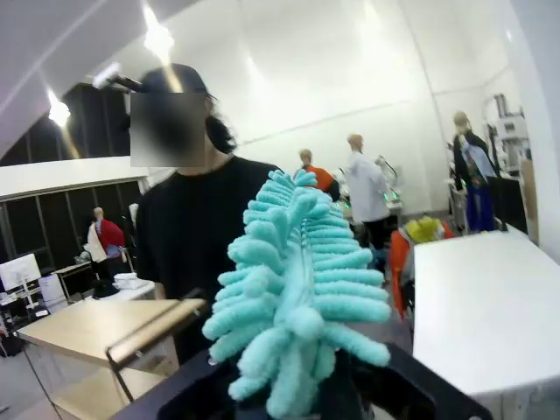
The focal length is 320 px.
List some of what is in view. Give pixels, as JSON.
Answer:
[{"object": "teal duster", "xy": [294, 280]}]

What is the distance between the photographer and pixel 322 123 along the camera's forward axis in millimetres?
5751

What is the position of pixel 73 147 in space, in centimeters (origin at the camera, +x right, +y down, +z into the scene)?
(-469.2, -162.6, 589.4)

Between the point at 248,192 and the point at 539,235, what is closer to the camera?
the point at 248,192

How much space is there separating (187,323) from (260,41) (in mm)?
6245

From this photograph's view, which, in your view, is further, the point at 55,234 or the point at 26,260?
the point at 55,234

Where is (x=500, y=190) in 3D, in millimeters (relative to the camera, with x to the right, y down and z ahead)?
(1306, -174, 1550)

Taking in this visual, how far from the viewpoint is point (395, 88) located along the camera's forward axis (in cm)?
543.9

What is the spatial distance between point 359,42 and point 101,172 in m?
6.377

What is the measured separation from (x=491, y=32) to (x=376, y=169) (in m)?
4.102

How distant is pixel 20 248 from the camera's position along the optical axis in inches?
201.93

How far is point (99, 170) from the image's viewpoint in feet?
21.579

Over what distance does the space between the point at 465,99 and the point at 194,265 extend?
6638 millimetres

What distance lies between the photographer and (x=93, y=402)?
49.0cm

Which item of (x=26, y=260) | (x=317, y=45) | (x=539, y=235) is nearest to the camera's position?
(x=539, y=235)

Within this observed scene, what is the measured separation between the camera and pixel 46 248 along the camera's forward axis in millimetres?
5704

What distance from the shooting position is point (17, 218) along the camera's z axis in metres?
5.072

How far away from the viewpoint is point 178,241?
0.709 m
